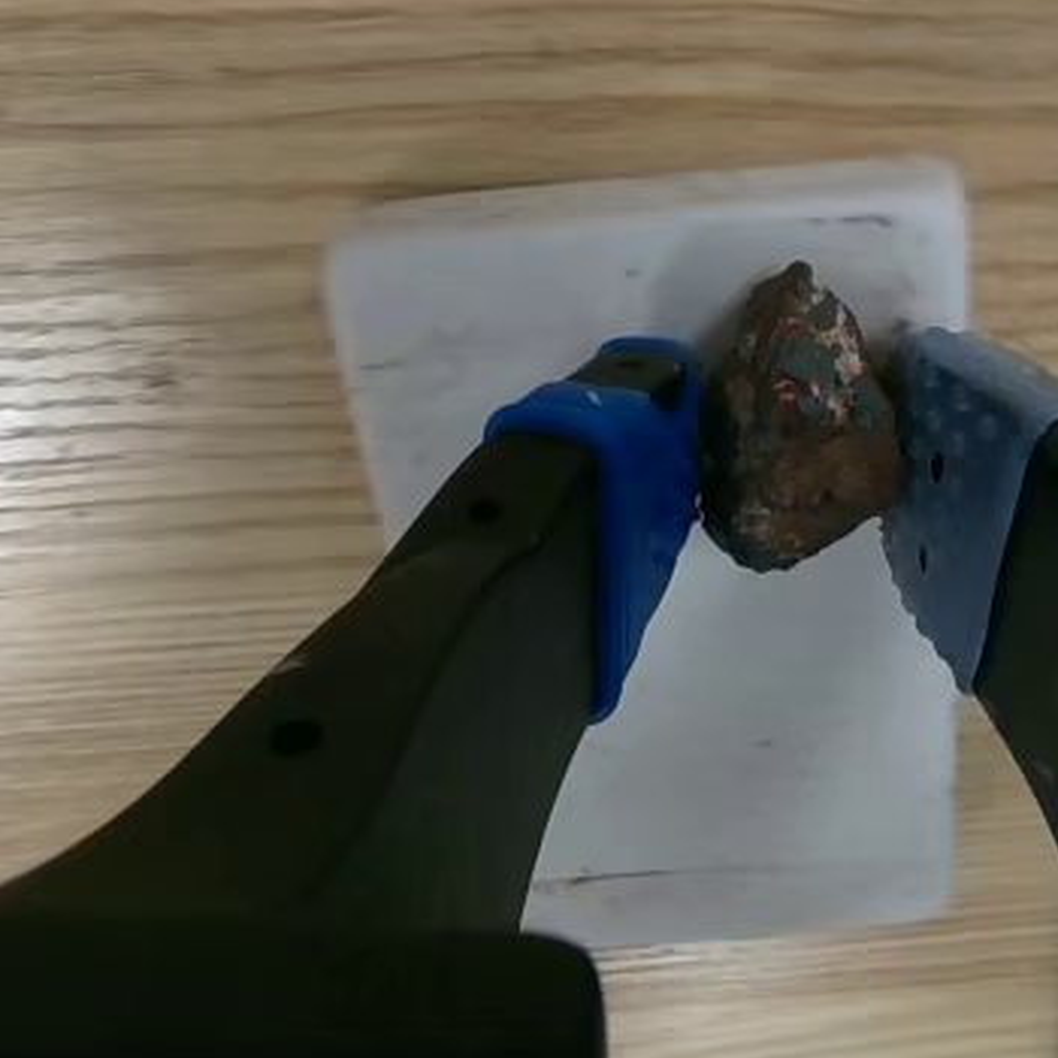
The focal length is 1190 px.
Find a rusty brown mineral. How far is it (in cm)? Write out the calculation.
Pixel: (799, 421)
Opposite edges: (702, 417), (893, 417)
Size in pixels = 893 - 702 = 191 px
Physical size: about 1.9 cm
Distance = focal length * physical size / size in pixels = 1190 * 1.9 / 191 = 11.8 cm
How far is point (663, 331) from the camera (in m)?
0.111
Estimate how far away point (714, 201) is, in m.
0.109
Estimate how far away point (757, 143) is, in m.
0.116
